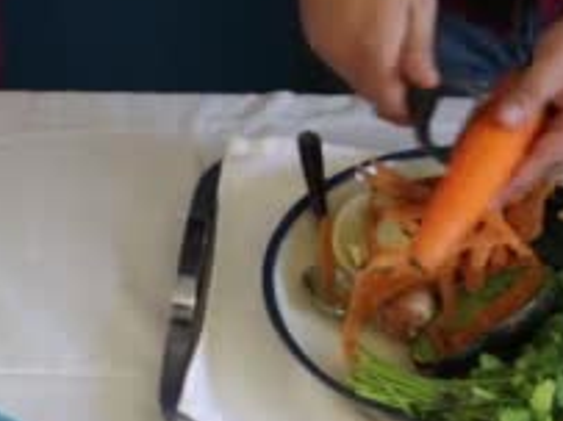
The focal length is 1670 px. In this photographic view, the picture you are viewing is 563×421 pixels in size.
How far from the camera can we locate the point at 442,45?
1473 millimetres

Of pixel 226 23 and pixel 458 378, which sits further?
pixel 226 23

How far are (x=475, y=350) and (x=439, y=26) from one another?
0.49 meters

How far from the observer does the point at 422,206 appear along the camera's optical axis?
1122 mm

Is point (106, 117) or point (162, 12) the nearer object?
point (106, 117)

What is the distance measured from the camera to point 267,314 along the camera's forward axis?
1109mm

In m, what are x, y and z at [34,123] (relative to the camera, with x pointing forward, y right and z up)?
(1.31, -0.19, 0.07)

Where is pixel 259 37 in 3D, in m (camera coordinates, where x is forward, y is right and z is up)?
(1.96, -0.03, 0.20)

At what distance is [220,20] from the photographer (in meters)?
1.96

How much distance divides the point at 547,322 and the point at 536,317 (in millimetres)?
11

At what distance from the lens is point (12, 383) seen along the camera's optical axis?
3.53ft

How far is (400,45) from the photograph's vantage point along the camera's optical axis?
108 cm

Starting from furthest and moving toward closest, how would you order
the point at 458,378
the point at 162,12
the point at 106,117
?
1. the point at 162,12
2. the point at 106,117
3. the point at 458,378

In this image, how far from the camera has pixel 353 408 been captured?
3.42ft

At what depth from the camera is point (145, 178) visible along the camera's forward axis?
49.4 inches

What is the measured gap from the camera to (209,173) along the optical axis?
1.24 m

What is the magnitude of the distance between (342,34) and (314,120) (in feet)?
0.74

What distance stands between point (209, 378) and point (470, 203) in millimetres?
197

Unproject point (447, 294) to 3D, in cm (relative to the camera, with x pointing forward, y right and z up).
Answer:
(108, 11, -5)

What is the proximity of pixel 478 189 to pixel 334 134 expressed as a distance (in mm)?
293

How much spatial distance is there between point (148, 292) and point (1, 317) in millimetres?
103

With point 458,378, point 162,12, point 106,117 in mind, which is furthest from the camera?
point 162,12
